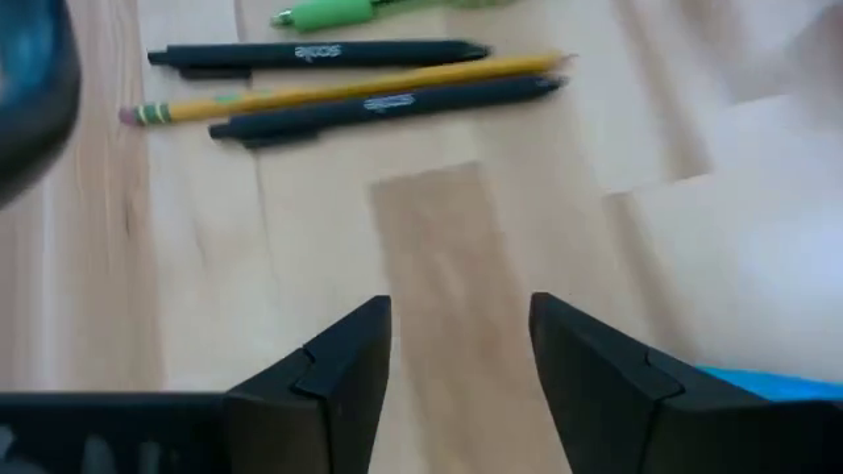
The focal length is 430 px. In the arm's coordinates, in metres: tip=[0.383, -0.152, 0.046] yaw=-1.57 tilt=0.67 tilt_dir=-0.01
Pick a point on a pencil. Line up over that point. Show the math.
Pencil: pixel (150, 113)
Going straight down, the gripper lands at: (452, 336)
Error right in the picture ≈ -0.126 m
Error up in the picture ≈ 0.093 m
Picture right, in the arm's axes = (cos(yaw), sin(yaw)) = (cos(-1.57), sin(-1.57)) = (0.001, -1.000)
Picture up, in the arm's axes = (-sin(yaw), cos(yaw)) = (1.000, 0.001)
Move = error right × picture right + error up × picture up = -0.126 × (0.001, -1.000) + 0.093 × (1.000, 0.001) = (0.093, 0.126) m
Target = tip + move = (0.383, -0.152) + (0.093, 0.126) = (0.476, -0.026) m
Distance to move = √(0.093² + 0.126²) = 0.157 m
Lined up to begin with (within 0.02 m)? 0.157 ≥ 0.02, so no
